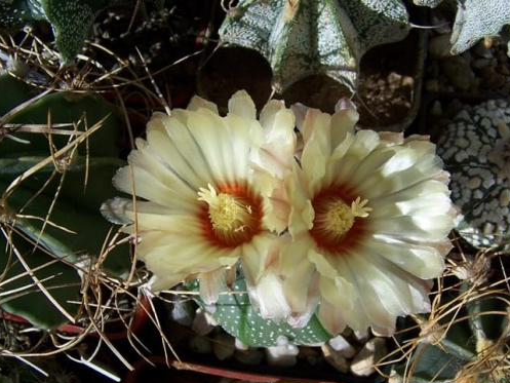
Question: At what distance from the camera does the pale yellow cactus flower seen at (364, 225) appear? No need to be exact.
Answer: Close to 276 millimeters.

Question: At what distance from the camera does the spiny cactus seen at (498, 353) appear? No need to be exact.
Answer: Close to 318 millimeters.

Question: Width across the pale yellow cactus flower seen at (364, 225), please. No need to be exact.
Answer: 57 millimeters or so.

